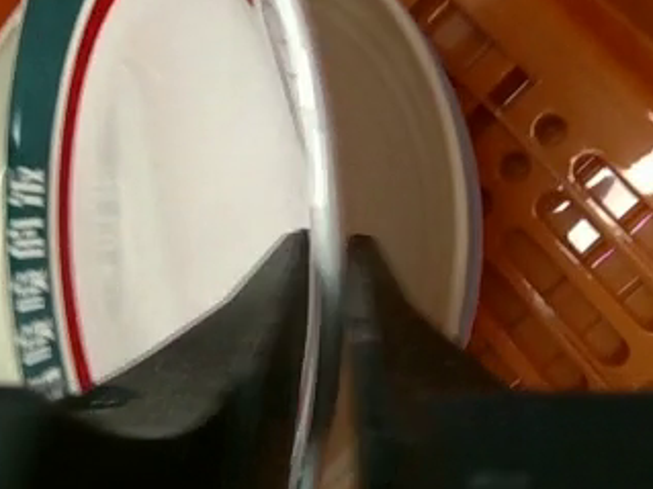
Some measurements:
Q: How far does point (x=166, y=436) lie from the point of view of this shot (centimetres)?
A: 6.1 centimetres
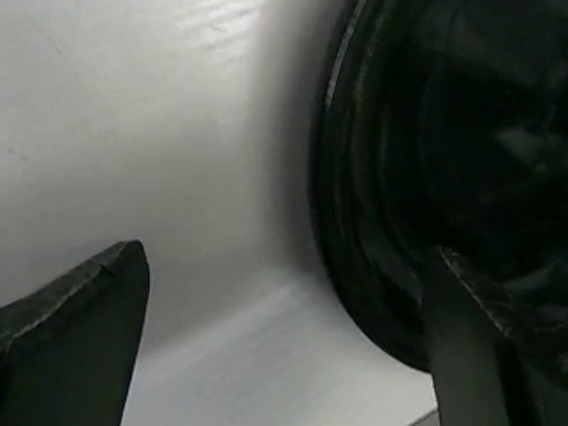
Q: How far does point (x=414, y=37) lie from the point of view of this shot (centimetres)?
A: 14.9 centimetres
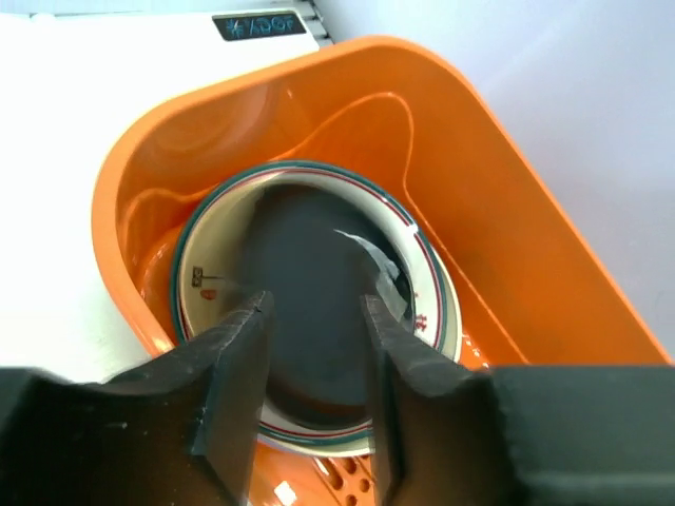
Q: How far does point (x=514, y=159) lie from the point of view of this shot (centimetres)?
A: 29.4 centimetres
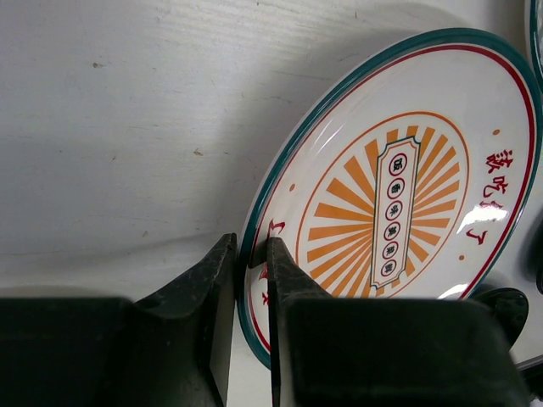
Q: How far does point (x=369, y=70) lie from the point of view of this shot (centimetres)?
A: 12.4 centimetres
